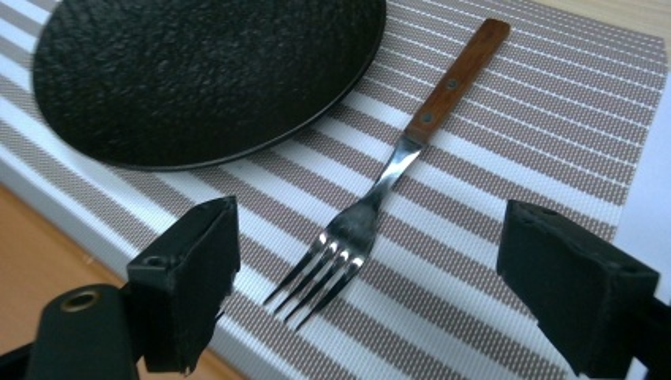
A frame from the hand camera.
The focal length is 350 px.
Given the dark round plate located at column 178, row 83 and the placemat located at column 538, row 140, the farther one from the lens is the dark round plate.
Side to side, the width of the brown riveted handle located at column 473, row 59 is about 15 mm.
